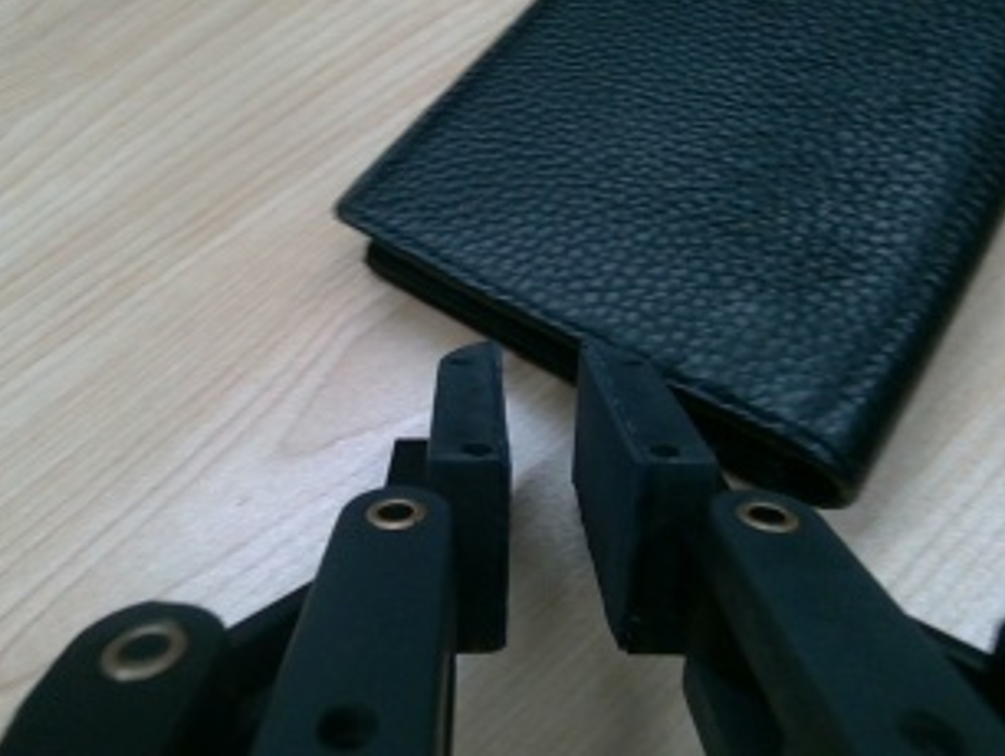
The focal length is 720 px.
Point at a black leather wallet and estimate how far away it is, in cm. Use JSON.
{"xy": [697, 185], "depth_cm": 12.2}
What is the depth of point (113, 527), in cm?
12.3
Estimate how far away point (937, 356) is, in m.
0.12
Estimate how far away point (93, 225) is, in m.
0.16
